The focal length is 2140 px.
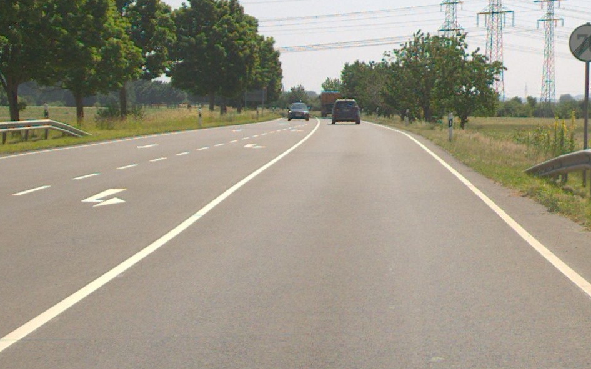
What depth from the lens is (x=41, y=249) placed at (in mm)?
21243

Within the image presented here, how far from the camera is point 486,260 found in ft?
64.3

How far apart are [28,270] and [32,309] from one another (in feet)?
11.3

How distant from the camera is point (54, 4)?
77.2m

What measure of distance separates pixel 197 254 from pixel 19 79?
60514 millimetres

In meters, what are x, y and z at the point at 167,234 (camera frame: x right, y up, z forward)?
(-1.39, -0.54, 23.32)

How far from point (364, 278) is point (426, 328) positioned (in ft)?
12.9

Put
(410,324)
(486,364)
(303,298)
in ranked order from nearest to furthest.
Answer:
1. (486,364)
2. (410,324)
3. (303,298)

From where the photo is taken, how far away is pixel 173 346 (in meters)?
12.9

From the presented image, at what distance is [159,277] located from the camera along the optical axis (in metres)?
17.8

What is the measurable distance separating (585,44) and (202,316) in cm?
1951

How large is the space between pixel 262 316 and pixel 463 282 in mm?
3079

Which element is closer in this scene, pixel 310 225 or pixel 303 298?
pixel 303 298

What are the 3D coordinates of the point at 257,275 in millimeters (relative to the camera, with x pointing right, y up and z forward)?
(-317, -753, 17903)

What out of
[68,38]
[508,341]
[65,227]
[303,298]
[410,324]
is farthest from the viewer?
[68,38]

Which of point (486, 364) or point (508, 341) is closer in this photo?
point (486, 364)

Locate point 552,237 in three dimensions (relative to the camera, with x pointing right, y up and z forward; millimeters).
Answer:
(2752, -567, 22850)

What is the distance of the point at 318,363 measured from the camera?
12.1m

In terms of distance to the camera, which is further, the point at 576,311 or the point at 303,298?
the point at 303,298

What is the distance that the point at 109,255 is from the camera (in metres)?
20.1

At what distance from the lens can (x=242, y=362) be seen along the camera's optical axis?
39.9 feet

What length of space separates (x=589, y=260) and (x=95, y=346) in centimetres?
798

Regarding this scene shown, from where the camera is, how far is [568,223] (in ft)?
83.0
